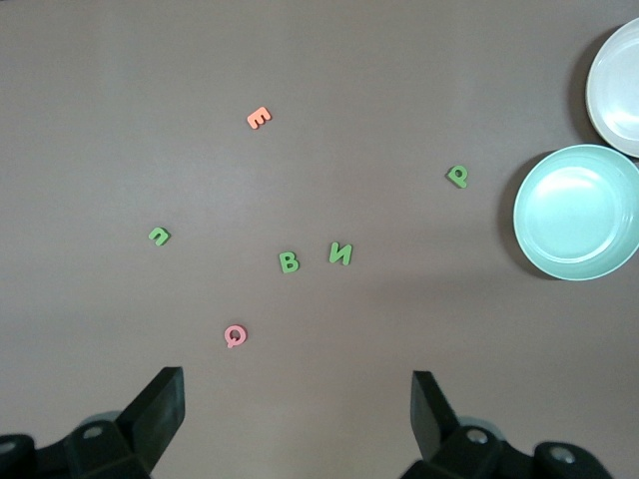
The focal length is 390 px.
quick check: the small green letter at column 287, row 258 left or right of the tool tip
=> Left
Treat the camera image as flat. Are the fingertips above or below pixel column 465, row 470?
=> Above
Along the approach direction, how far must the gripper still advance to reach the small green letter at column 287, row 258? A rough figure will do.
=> 43 centimetres
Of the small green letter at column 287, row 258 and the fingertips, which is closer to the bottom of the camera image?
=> The fingertips
